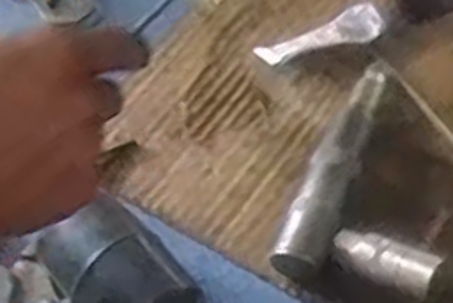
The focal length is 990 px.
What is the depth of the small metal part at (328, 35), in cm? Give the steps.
Opposite edges: (266, 64), (382, 14)
Actual size ~ 8.5 cm
Size in the image = sqrt((382 - 266)**2 + (64 - 14)**2) = 126 px
Distance = focal length * actual size / size in the image = 990 * 8.5 / 126 = 66.8 cm
